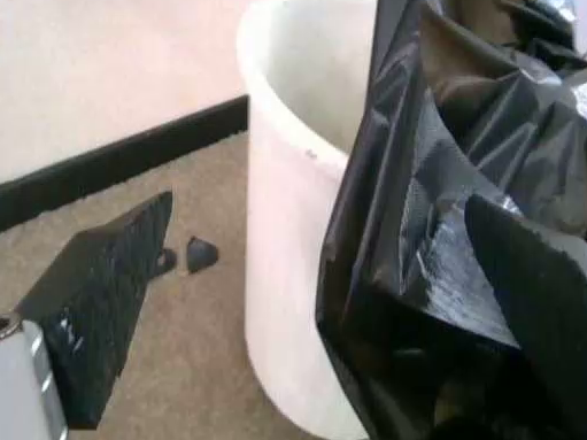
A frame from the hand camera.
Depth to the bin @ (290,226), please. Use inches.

The bin @ (290,226) sits about 10.2 in away.

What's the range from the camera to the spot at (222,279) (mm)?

The camera is 480 mm from the spot at (222,279).

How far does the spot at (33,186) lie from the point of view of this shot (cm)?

Maybe 45.9 cm.

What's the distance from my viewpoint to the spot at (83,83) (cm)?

Roughly 44.8 cm from the viewpoint.

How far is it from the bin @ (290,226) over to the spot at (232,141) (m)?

The distance is about 0.410 m.

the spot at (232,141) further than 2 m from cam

No.

